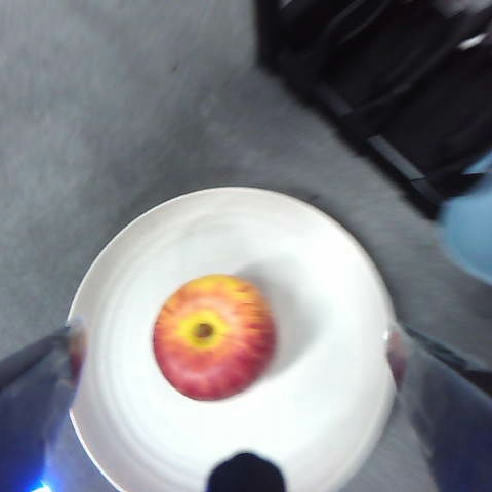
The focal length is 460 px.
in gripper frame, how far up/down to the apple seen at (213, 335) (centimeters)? 5.8 cm down
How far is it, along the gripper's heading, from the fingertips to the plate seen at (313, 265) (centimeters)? 15.9 cm
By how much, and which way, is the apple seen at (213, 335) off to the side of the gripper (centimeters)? 1.3 cm to the left
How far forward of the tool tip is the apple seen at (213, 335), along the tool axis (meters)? 0.090 m
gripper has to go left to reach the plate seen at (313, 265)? no
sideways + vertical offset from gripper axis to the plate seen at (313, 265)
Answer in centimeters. 4.9 cm to the right / 4.9 cm down
